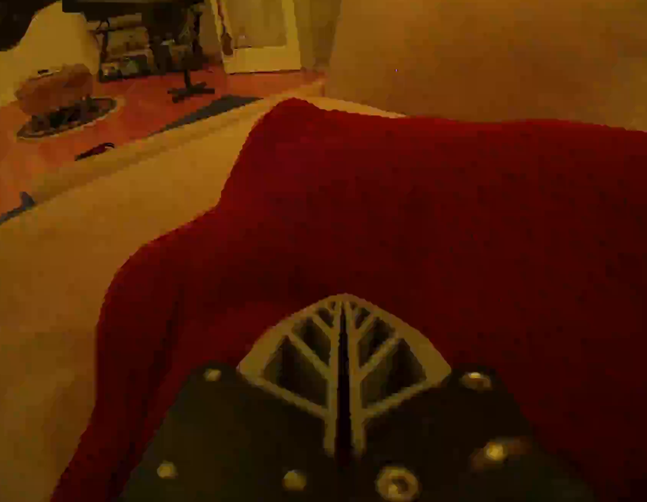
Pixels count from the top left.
I'm wondering how far the spot at pixel (495, 105) is from the spot at pixel (300, 441). Report lengths in inches.
roughly 21.7 in
Tell me which of the spot at pixel (86, 137) and the spot at pixel (457, 406) sits nearer to the lens.
the spot at pixel (457, 406)
camera to the spot at pixel (67, 245) distance pls
Report lengths in inches.
roughly 14.7 in
Q: distance between the spot at pixel (67, 245) and the spot at pixel (86, 137) (inches)?
roughly 106.6 in
How much more distant from the viewpoint is the spot at pixel (390, 25) than the spot at pixel (427, 488) (inches)?
roughly 21.7 in
Estimate how far from the lens the spot at pixel (300, 441) is. Report lengths in inches.
roughly 2.6 in
What's the z-distance of the spot at pixel (495, 105) from the camera (inches)?
roughly 19.4 in
